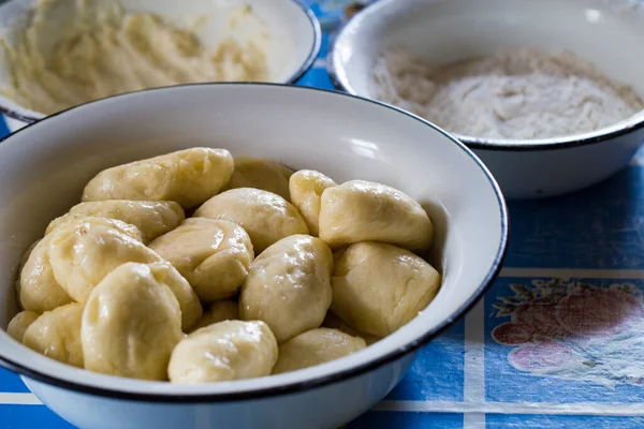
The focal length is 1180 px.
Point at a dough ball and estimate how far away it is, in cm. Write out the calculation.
Location: (165, 178)
Edge pixels: (85, 189), (233, 167)
Apparent size = sqrt((233 - 85)^2 + (189 - 167)^2) = 150 px
Real size: about 8.0 cm
Depth = focal length * real size / apparent size = 1180 * 8.0 / 150 = 62.9 cm
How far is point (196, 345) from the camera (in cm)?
52.1
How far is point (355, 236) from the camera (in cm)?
59.9
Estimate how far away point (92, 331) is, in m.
0.53
